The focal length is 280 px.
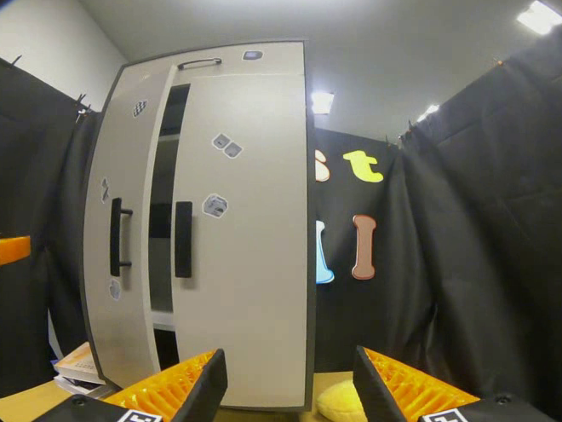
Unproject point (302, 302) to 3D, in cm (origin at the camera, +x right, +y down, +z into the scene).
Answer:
(3.9, 18.5, 46.3)

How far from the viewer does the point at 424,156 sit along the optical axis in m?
1.263

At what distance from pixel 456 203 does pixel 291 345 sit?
992 mm

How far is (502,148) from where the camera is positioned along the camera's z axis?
0.722 meters

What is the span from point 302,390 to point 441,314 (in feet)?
2.911

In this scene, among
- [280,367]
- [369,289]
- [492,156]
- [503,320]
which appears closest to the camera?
[280,367]

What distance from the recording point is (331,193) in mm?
1220

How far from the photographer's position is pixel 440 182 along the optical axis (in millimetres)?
1136

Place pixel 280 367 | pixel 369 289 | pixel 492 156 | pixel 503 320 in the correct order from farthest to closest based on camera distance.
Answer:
pixel 369 289
pixel 492 156
pixel 503 320
pixel 280 367

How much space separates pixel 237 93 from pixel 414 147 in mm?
1193

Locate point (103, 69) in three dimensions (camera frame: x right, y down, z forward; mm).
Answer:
(-1818, -1721, 1975)

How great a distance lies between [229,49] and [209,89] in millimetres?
243

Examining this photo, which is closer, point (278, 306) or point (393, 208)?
point (278, 306)

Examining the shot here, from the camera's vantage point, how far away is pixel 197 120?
50.7 cm

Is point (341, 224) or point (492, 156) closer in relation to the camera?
point (492, 156)

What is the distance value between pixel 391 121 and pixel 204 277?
1709 mm

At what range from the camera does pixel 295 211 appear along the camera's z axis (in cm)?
48.9

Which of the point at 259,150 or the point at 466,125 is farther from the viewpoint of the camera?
the point at 466,125

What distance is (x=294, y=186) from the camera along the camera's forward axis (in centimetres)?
49.6

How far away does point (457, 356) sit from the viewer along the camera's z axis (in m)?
0.789

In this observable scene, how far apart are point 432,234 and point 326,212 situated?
52.3cm

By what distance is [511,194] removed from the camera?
693 mm

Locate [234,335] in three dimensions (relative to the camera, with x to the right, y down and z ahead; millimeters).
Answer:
(-86, 253, 441)
